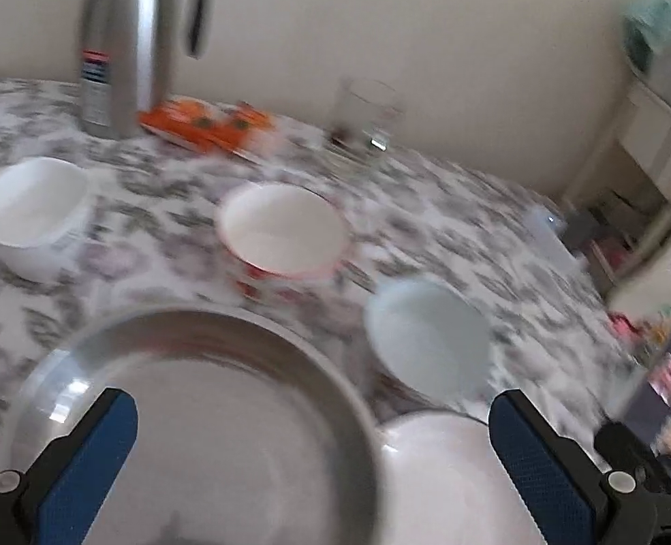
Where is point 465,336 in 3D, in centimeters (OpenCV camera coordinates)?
(11.6, 5.6, 35.7)

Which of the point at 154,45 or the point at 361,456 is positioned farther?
the point at 154,45

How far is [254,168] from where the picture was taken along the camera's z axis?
47.5cm

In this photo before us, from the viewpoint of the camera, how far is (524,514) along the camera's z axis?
280 millimetres

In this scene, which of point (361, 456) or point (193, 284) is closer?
point (361, 456)

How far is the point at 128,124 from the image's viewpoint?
44.4cm

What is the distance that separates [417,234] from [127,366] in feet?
1.163

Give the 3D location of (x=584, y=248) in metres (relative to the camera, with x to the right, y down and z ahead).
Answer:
(0.357, -0.034, 0.524)

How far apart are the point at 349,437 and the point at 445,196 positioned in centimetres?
40.9

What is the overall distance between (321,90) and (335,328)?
0.388 metres

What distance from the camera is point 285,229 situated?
39.9cm

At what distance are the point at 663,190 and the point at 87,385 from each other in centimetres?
74.8

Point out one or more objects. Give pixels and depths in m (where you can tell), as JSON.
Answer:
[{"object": "drinking glass", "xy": [366, 118]}, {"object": "small white bowl", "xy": [29, 214], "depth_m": 0.329}, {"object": "steel thermos jug", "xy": [138, 23], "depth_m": 0.368}, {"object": "orange snack packet", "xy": [210, 125], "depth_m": 0.464}, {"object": "large steel plate", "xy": [203, 473], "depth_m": 0.232}, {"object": "pale blue bowl", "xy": [427, 343], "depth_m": 0.363}]

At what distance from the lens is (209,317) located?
268 mm

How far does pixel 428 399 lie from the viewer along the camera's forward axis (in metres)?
0.293

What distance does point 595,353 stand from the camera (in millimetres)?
457

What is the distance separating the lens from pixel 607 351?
0.468 meters

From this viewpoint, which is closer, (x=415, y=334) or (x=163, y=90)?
(x=415, y=334)
